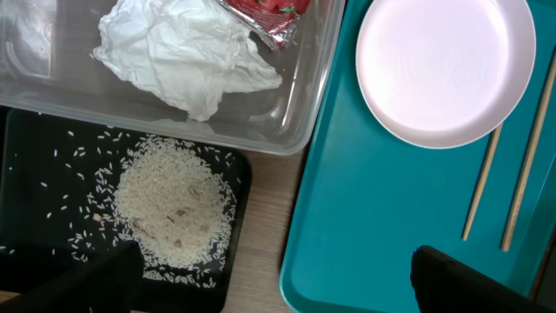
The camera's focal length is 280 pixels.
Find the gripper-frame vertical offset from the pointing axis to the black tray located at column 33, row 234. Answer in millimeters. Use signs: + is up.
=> -140
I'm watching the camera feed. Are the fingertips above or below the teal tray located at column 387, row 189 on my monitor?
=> below
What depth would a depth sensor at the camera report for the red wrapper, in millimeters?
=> 256
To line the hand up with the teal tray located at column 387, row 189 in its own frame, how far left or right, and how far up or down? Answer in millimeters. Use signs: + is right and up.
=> 124, -104
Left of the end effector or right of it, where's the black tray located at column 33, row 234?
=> left
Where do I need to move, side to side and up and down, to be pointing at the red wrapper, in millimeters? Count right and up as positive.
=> -7, 74
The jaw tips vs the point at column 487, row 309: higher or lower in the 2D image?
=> higher
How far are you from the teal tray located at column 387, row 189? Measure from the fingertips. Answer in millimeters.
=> 261
